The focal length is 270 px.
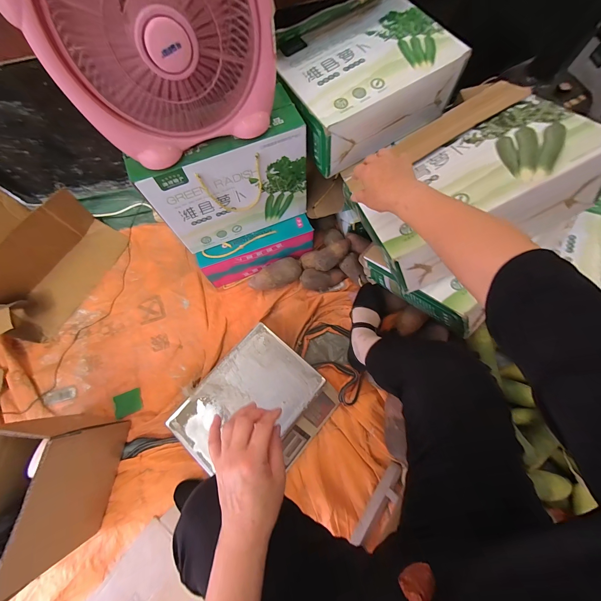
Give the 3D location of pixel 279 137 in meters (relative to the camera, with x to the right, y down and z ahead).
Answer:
(-0.042, -0.329, 0.536)

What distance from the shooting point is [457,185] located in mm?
466

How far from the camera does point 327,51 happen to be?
58.2 cm

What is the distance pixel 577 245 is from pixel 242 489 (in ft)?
2.724

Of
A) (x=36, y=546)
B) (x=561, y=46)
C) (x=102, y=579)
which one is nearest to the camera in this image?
(x=36, y=546)

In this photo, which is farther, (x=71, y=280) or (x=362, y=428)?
(x=71, y=280)

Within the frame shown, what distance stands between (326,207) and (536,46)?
0.735 m

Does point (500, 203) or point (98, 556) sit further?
point (98, 556)

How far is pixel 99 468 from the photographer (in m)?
0.634

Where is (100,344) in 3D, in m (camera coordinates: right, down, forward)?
(-0.616, 0.134, 0.820)

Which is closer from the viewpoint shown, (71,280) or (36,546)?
(36,546)

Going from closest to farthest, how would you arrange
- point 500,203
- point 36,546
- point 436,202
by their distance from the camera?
1. point 436,202
2. point 500,203
3. point 36,546

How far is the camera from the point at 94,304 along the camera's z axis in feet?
2.837

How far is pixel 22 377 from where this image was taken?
0.774m

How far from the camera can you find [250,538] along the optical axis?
26.2cm

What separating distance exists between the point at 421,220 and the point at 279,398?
1.676 feet

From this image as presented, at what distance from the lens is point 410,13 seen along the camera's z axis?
0.595 meters

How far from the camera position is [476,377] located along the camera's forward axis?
1.228 ft

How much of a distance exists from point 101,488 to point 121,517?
0.096 m

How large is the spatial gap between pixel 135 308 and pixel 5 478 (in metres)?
0.464

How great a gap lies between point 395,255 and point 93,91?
0.533m

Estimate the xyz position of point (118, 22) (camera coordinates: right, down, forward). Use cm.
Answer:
(-23.7, -36.3, 34.7)

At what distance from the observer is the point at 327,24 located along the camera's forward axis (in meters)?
0.585
